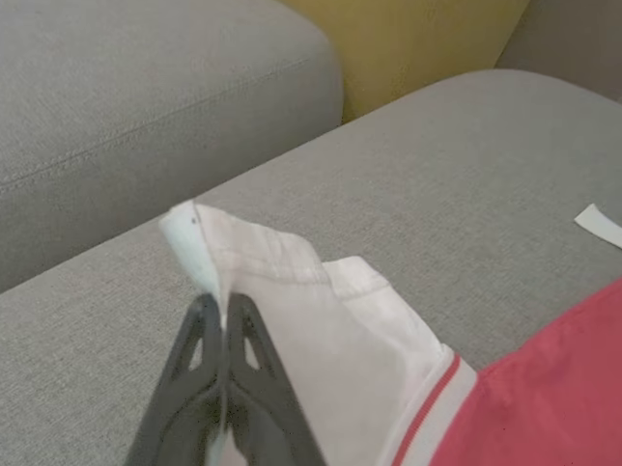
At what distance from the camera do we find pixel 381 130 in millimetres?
421

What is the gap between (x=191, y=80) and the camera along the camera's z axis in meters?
0.451

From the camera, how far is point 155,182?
1.360ft

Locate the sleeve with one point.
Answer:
(318, 337)

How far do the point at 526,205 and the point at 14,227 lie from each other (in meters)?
0.362

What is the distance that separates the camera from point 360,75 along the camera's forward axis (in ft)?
2.231

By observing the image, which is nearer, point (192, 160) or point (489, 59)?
point (192, 160)

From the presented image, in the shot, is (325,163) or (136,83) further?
(136,83)

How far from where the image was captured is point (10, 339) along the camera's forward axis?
0.638 ft

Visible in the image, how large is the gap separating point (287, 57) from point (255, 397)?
0.528 meters

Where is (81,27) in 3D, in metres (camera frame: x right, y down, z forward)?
(-0.222, -0.202, 0.440)

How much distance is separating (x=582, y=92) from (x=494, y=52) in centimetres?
25.0

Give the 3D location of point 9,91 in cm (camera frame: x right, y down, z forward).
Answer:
(-24.4, -11.8, 35.3)

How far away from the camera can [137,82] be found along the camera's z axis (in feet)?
1.367

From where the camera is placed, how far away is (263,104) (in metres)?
0.514

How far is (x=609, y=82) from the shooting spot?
80.6 cm

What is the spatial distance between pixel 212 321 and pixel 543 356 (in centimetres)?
19.5
